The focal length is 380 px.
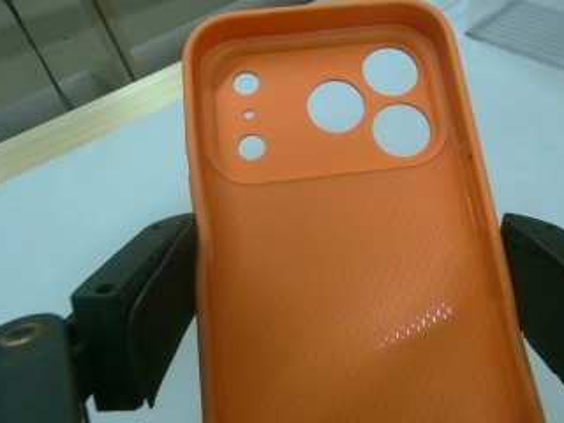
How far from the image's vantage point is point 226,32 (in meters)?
0.099

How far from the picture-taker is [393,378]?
83 millimetres

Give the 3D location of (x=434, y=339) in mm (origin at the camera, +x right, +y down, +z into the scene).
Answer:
(35, 29, 84)

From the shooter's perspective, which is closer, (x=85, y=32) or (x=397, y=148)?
(x=397, y=148)

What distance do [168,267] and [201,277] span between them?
12 mm

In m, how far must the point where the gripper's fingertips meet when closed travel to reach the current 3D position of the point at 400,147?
0.177

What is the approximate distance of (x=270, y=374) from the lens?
8.5 centimetres

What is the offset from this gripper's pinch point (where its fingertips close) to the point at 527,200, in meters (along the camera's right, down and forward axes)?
(0.132, -0.015, 0.110)

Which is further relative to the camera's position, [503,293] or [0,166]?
[0,166]

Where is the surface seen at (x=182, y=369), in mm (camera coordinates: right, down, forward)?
(-49, 78, 191)

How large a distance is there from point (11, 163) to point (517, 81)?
0.437 meters

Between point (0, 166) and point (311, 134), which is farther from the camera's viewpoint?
point (0, 166)

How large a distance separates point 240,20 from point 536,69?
312 mm

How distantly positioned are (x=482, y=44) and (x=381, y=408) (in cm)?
36.0

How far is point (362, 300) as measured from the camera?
8.8cm

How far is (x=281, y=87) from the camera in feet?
0.335

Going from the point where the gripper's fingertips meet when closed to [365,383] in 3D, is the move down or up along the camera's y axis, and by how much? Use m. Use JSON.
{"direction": "down", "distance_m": 0.031}

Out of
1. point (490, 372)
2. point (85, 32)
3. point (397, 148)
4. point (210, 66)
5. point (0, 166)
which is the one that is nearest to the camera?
point (490, 372)

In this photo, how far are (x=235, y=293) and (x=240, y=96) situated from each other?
51 mm

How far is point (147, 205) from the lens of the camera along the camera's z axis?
266 mm

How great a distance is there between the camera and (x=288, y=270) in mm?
91

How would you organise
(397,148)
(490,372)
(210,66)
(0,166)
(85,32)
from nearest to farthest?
(490,372) → (210,66) → (397,148) → (0,166) → (85,32)

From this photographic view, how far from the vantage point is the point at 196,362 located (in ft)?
0.632

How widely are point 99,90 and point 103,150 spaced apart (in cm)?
143.8

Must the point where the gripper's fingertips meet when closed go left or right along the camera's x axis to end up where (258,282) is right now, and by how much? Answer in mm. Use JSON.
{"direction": "left", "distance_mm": 24}

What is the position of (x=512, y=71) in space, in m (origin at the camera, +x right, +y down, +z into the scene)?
(0.193, -0.118, 0.306)

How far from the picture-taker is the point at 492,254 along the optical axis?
8.2 cm
